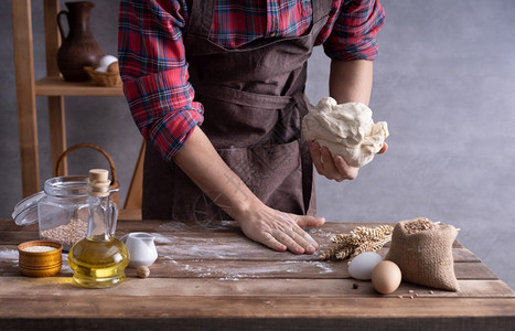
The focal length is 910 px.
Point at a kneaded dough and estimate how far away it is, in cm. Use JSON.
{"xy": [345, 130], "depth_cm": 160.1}
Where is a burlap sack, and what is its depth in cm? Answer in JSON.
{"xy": [425, 255], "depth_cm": 140.1}
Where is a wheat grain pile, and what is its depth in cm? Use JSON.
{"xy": [358, 242], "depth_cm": 153.6}
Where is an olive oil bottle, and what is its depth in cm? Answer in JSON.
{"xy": [99, 239], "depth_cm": 138.4}
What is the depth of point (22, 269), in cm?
142.6
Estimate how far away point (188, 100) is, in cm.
161.9
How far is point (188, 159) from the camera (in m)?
1.64
